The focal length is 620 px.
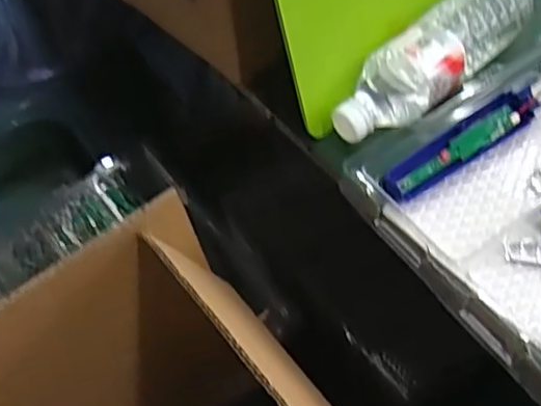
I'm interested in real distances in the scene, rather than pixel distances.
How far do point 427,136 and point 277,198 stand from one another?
542 mm

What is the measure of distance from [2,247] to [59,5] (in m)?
0.399

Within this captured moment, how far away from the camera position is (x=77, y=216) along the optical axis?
105.5cm

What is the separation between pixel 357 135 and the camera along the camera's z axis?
531mm

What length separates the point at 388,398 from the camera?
100.7 centimetres

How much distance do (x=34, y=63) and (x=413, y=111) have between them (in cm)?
70.4

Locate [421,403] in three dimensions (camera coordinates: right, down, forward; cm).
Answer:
(24.6, 32.6, 97.7)

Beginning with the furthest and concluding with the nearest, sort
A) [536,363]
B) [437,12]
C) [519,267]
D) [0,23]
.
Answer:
1. [0,23]
2. [437,12]
3. [519,267]
4. [536,363]

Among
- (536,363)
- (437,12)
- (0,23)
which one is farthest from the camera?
(0,23)

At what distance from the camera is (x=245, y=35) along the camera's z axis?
0.553 metres

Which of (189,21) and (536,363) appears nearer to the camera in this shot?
(536,363)

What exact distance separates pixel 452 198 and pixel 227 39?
241mm

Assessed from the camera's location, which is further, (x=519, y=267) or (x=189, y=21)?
(x=189, y=21)

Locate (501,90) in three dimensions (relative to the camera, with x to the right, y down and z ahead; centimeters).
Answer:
(20.9, -10.0, 55.9)

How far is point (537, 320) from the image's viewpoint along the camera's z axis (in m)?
0.452

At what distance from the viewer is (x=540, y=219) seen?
19.76 inches

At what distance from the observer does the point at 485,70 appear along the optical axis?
1.885ft

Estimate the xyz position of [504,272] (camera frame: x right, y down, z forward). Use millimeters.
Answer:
(186, 55, 479)

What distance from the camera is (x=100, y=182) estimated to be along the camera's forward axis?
1.064 meters

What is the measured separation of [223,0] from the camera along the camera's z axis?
0.532m

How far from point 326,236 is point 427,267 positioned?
579 mm

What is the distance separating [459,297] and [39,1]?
86.5cm
